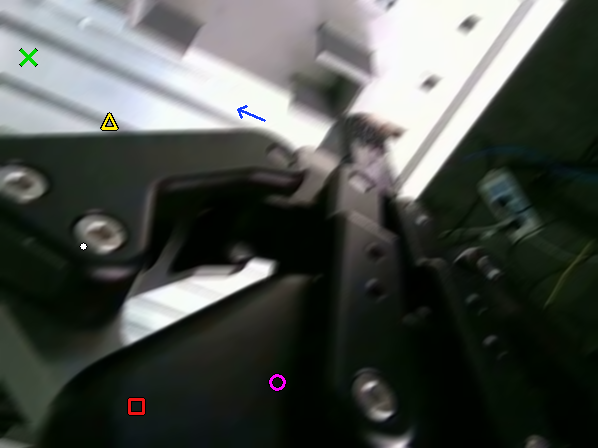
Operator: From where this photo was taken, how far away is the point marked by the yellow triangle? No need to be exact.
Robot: Approximately 14 inches.
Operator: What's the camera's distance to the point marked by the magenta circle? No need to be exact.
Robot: Approximately 3 inches.
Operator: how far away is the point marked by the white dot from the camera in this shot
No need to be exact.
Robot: Approximately 3 inches.
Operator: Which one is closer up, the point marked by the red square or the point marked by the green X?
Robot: The point marked by the red square.
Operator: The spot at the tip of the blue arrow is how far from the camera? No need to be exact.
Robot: Approximately 13 inches.
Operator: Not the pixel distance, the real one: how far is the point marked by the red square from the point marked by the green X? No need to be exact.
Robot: Approximately 13 inches.
